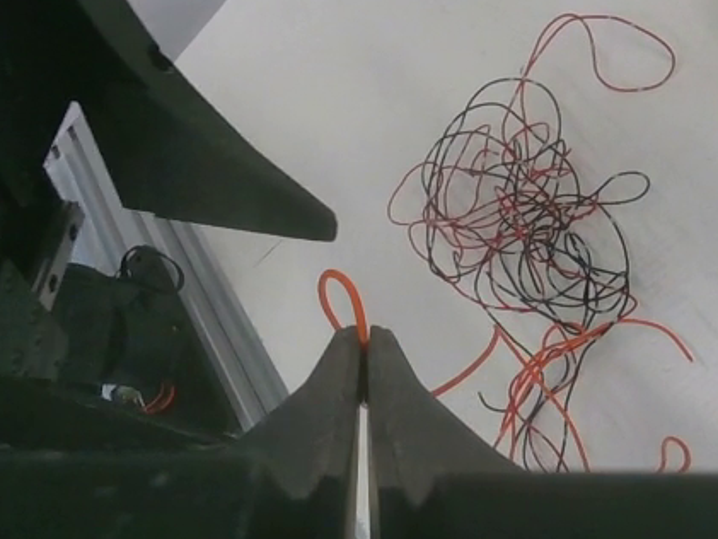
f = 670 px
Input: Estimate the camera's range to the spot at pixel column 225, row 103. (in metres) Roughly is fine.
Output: 0.59 metres
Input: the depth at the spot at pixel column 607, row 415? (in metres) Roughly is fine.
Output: 0.36 metres
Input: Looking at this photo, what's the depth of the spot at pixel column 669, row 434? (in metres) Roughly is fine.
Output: 0.35 metres
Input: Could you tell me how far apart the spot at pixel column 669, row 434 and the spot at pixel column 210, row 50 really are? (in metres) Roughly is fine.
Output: 0.50 metres
